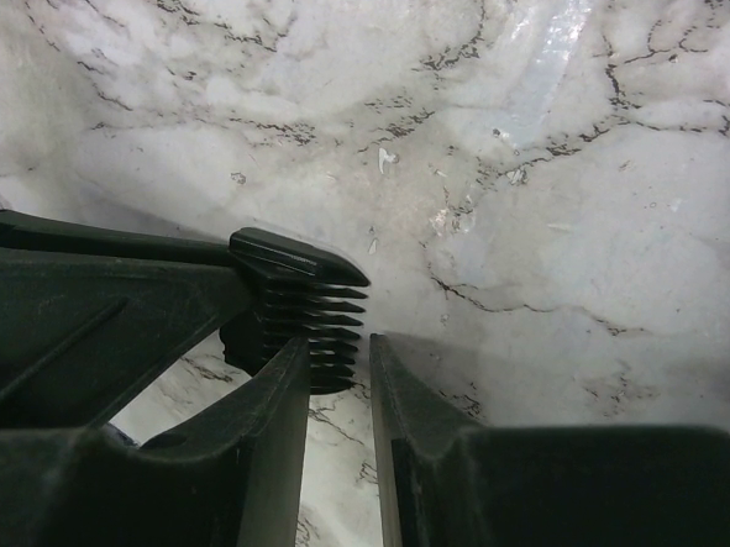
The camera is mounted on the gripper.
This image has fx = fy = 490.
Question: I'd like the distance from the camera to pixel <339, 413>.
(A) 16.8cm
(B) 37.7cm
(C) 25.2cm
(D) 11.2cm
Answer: (A)

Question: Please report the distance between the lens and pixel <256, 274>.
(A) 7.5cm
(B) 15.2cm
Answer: (B)

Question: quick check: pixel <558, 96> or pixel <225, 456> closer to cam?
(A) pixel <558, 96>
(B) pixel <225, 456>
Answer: (B)

